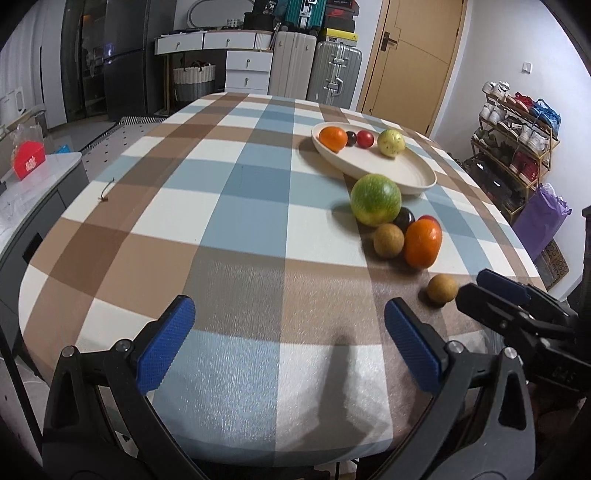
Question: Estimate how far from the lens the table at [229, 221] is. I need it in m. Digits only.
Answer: 0.212

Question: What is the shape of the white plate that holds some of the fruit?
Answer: An elongated oval

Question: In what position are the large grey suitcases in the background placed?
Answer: The large grey suitcases are standing upright.

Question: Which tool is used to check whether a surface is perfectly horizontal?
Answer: A spirit level

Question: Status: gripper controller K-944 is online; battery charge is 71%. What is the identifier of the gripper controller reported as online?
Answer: The gripper controller reported as online is K-944.

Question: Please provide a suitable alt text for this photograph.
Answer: Assorted fruit lies on a table with a checked cloth, with a robotic gripper in the foreground.

